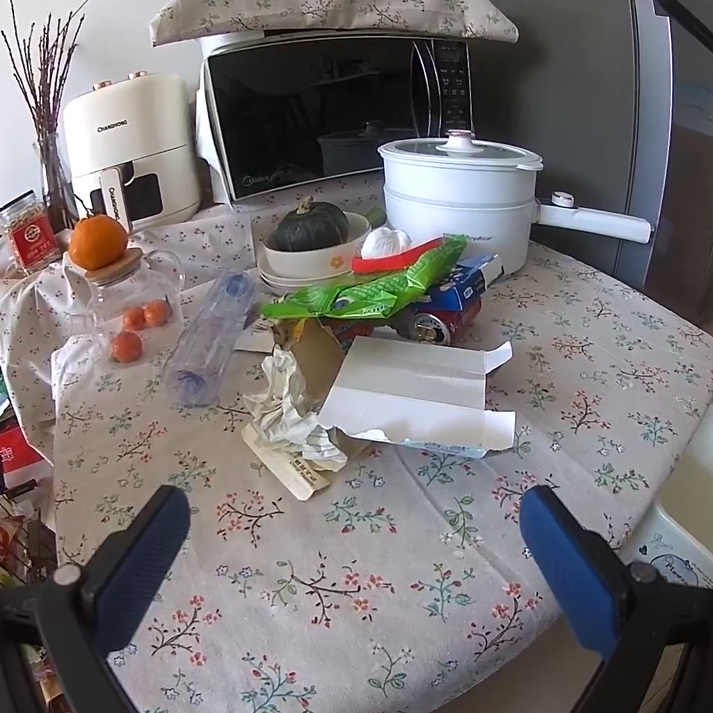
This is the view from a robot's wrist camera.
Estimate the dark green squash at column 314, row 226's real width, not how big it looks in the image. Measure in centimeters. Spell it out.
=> Ten centimetres.
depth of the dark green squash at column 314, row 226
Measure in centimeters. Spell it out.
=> Forty-eight centimetres.
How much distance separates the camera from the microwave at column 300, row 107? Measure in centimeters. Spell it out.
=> Forty-nine centimetres.
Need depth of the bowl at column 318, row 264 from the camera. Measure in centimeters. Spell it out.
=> Forty-eight centimetres.
